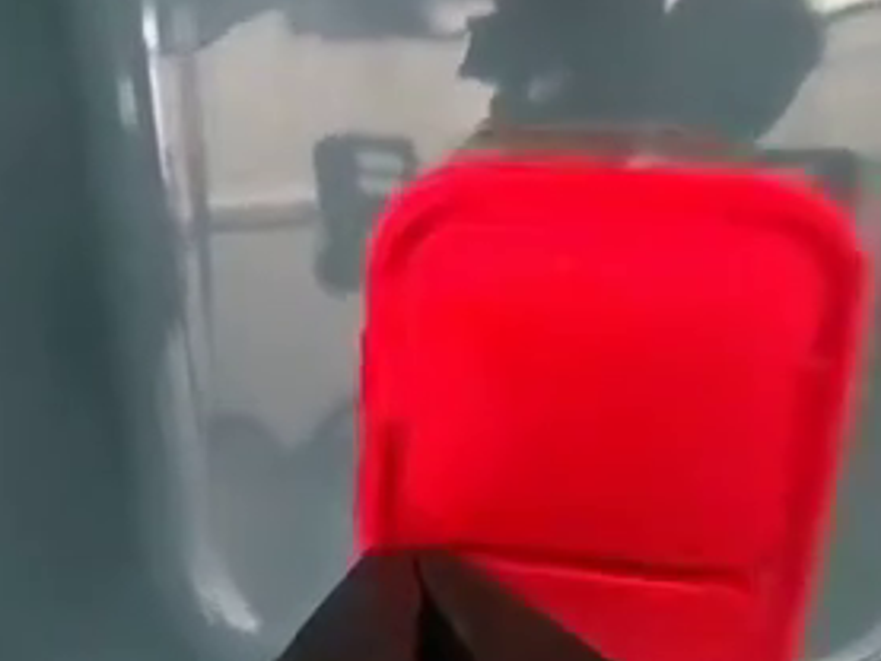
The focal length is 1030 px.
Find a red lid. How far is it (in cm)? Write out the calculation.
Position in the image: (618, 306)
Opposite edges: (364, 380), (836, 472)
Size in the image = √((836 − 364)² + (472 − 380)²) = 481 px
Physical size ≈ 4.8 cm
Distance = focal length × physical size / size in the image = 1030 × 4.8 / 481 = 10.3 cm
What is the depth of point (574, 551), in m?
0.106
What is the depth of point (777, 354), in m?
0.098
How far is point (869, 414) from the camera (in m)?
0.180
